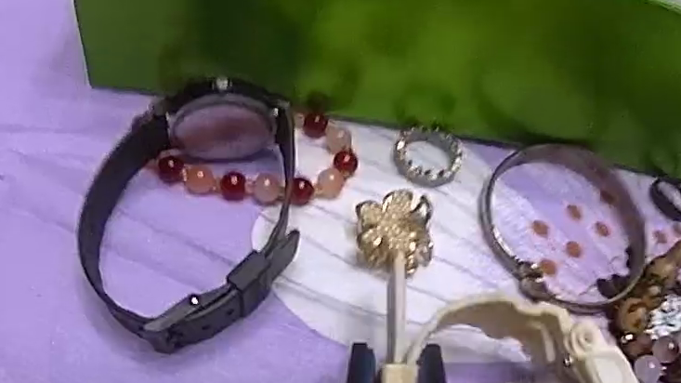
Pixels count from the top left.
- Which image half, left or right, should the arm drop a lid in so it shares a side with the black watch?
- Left
- Sweeping your gaze from the left side of the picture, which of the black watch or the gold flower brooch would you notice earlier?
- The black watch
